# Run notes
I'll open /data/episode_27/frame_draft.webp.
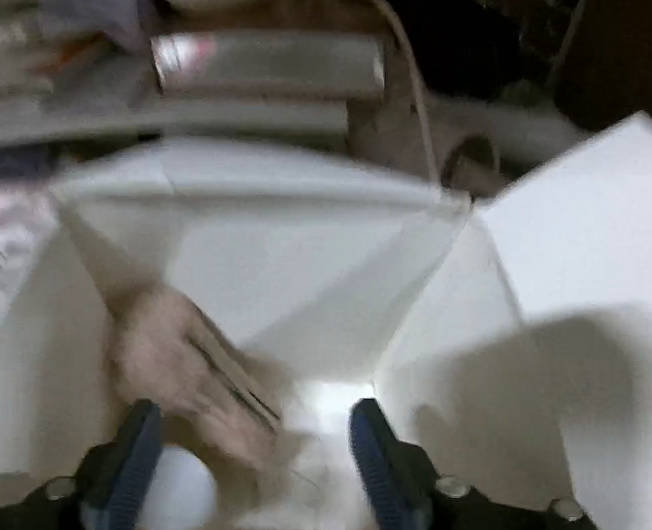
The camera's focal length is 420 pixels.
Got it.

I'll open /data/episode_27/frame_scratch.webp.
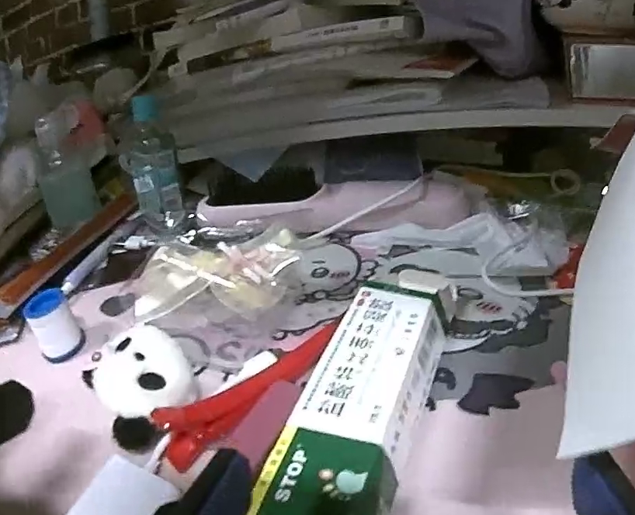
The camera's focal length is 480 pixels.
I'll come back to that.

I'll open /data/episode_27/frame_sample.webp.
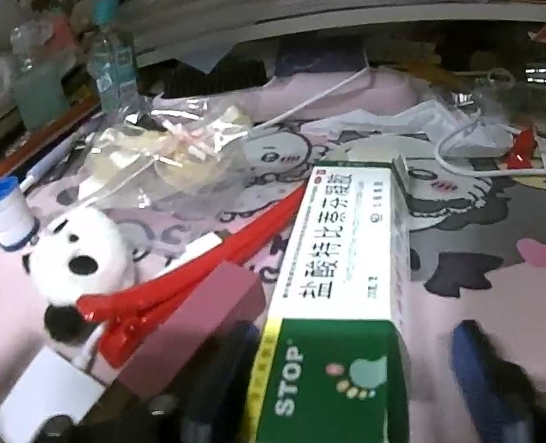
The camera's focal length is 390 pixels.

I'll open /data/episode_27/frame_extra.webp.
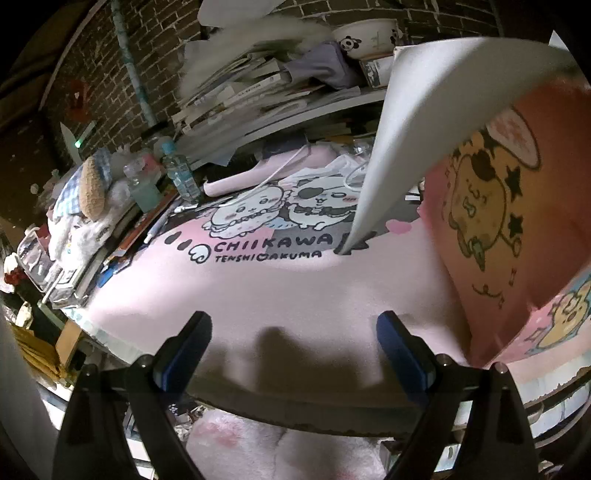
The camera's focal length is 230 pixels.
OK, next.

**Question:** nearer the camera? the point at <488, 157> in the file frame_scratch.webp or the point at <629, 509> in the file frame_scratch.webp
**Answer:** Of the point at <488, 157> in the file frame_scratch.webp and the point at <629, 509> in the file frame_scratch.webp, nearest the camera position is the point at <629, 509> in the file frame_scratch.webp.

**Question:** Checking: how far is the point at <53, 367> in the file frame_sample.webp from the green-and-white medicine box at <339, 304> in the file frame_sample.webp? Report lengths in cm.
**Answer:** The 3D distance between the point at <53, 367> in the file frame_sample.webp and the green-and-white medicine box at <339, 304> in the file frame_sample.webp comes to 10.6 centimetres.

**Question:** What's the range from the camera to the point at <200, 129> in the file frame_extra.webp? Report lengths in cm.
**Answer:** The range from the camera to the point at <200, 129> in the file frame_extra.webp is 33.5 centimetres.

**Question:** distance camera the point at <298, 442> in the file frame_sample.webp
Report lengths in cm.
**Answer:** The distance between the lens and the point at <298, 442> in the file frame_sample.webp is 8.0 centimetres.

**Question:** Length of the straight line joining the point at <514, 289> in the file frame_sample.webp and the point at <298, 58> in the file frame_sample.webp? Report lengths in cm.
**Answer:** The distance of the point at <514, 289> in the file frame_sample.webp from the point at <298, 58> in the file frame_sample.webp is about 25.1 centimetres.

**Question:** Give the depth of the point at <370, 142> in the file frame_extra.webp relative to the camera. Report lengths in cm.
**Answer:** From the lens, the point at <370, 142> in the file frame_extra.webp is about 28.3 centimetres away.

